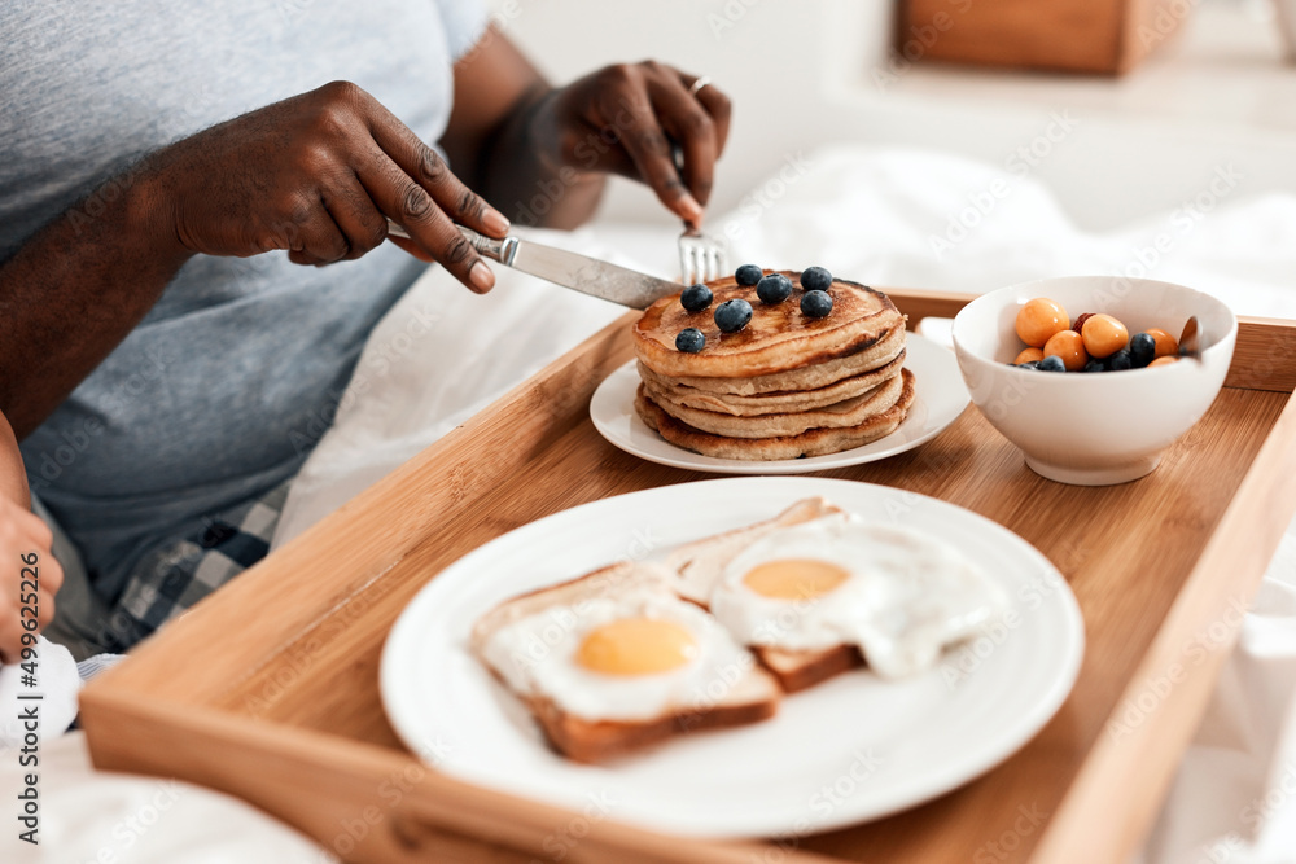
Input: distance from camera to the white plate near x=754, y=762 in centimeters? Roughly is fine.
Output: 62 cm
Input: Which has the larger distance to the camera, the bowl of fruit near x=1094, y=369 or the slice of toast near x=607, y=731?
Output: the bowl of fruit
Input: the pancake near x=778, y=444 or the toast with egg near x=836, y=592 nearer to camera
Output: the toast with egg
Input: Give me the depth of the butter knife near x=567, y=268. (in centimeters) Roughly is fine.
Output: 90 cm
